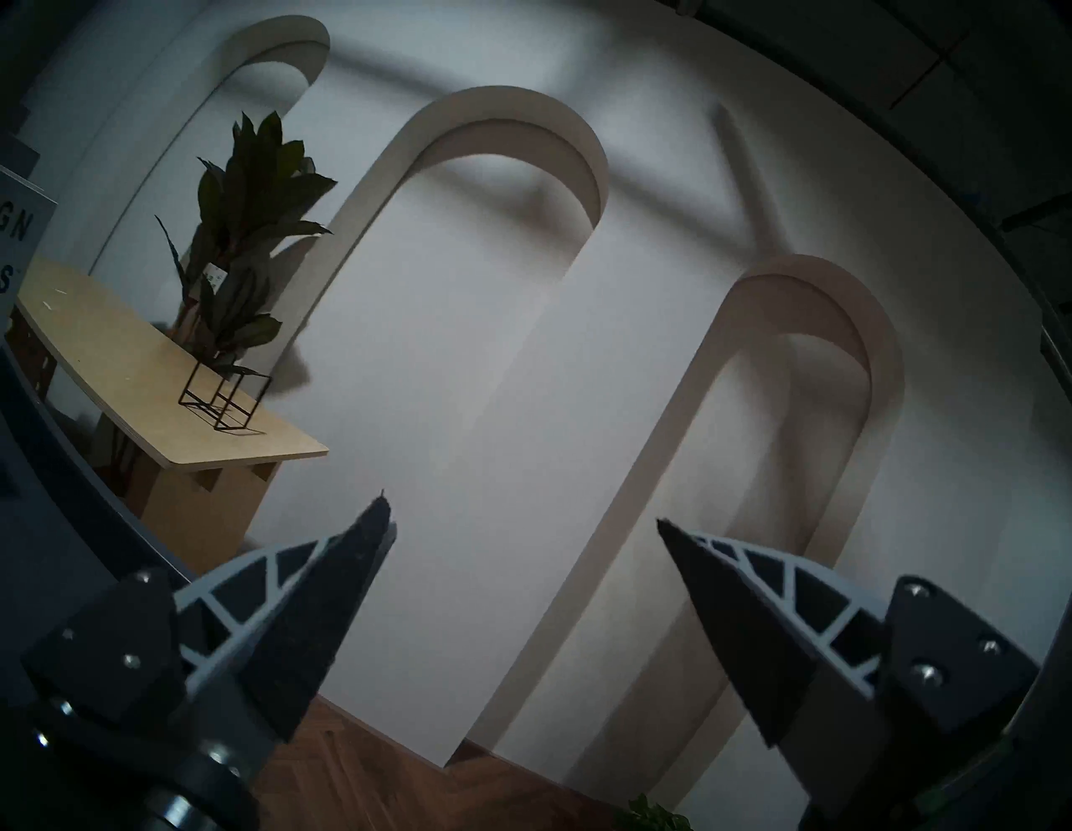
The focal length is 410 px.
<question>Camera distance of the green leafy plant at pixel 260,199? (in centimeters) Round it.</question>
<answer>The z-distance from the camera to the green leafy plant at pixel 260,199 is 112 centimeters.</answer>
